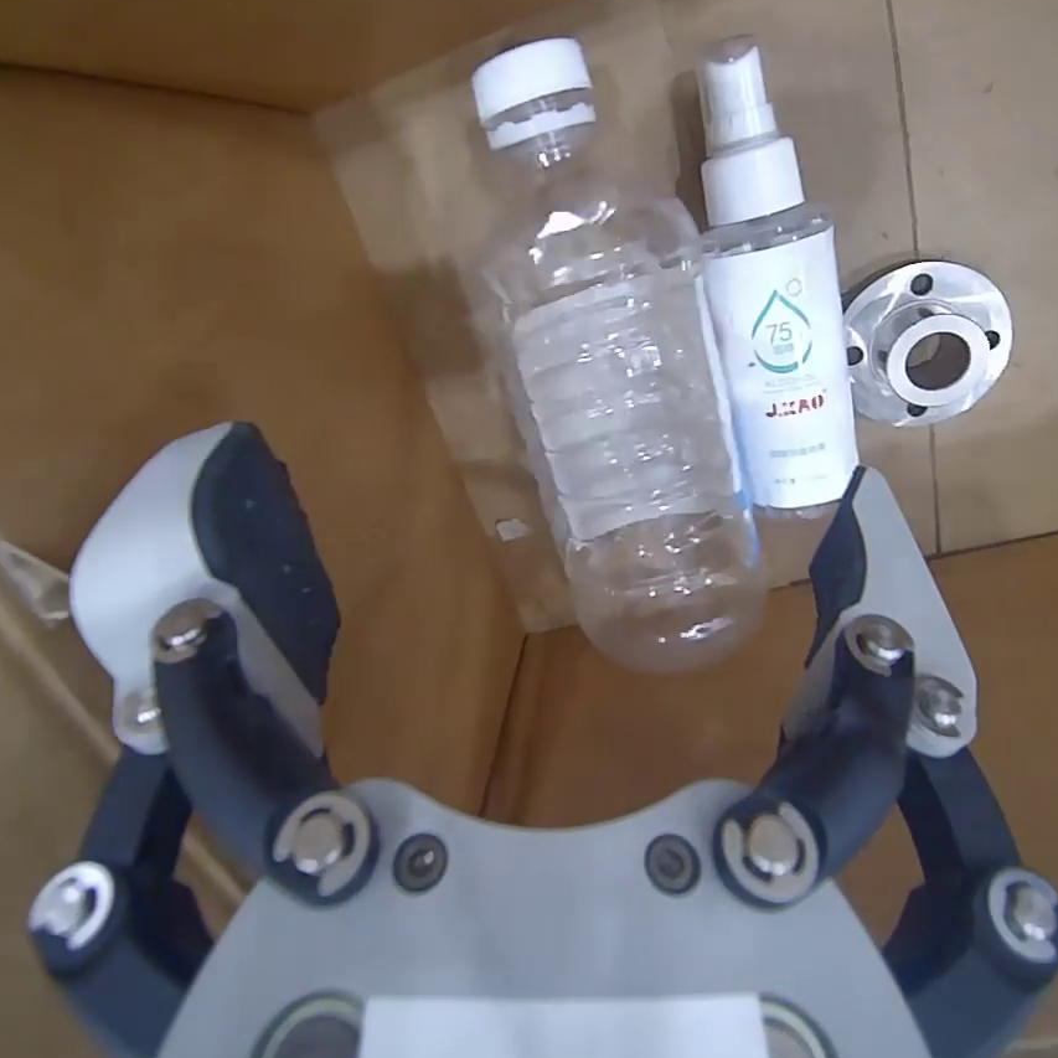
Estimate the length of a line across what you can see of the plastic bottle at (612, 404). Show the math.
Real span ≈ 17.7 cm
Endpoints: (542, 40), (664, 668)
Span in the image = √((664 - 542)² + (668 - 40)²) = 640 px
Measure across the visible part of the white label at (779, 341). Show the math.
Real span ≈ 8.0 cm
Endpoints: (768, 250), (800, 506)
Span in the image = √((800 - 768)² + (506 - 250)²) = 258 px
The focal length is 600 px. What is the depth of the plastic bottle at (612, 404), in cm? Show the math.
Depth = focal length × real span / span in the image = 600 × 17.7 / 640 = 16.6 cm
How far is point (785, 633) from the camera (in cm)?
22.9
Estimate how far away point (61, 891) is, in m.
0.062
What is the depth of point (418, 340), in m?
0.227
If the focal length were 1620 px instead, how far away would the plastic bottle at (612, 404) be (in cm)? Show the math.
Depth = focal length × real span / span in the image = 1620 × 17.7 / 640 = 44.8 cm
